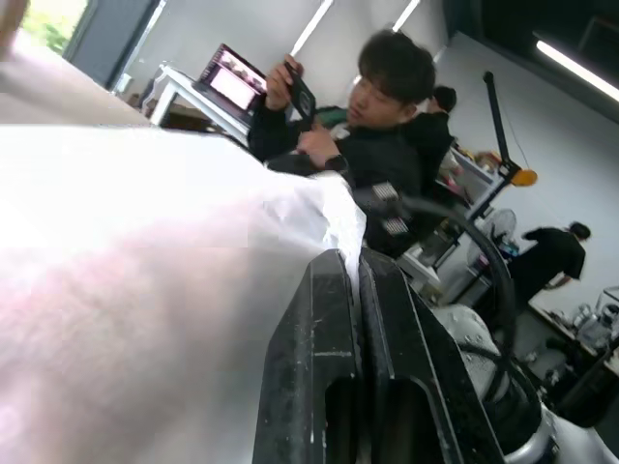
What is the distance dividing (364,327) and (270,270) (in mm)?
29

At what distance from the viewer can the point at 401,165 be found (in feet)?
3.23

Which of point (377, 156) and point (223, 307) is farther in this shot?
point (377, 156)

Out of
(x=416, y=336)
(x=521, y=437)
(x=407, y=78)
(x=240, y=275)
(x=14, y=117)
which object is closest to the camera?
(x=416, y=336)

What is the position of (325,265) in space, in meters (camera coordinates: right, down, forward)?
(0.003, 0.007, 0.081)

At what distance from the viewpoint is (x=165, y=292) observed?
0.251 feet

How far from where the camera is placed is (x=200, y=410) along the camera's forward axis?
0.233ft

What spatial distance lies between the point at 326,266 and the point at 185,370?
1.34 inches

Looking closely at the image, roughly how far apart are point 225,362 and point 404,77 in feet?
3.22

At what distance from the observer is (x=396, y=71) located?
3.051ft

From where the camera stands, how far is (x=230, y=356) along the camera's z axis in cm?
7.6

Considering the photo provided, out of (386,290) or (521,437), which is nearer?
(386,290)

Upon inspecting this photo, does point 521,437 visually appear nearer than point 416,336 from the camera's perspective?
No

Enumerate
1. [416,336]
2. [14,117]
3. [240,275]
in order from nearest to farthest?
[416,336] < [240,275] < [14,117]

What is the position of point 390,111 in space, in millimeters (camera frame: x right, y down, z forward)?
(205, -313, 968)

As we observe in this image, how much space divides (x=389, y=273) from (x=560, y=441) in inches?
9.36

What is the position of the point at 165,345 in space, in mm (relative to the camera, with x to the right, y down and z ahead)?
(-27, 21, 71)

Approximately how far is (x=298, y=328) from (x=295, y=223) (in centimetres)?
3.9

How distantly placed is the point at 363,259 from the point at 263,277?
0.02 m

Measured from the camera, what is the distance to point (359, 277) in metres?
0.08

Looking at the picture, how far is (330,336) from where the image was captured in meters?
0.06

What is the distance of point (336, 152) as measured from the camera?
84.0 cm

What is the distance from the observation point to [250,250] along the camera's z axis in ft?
0.30
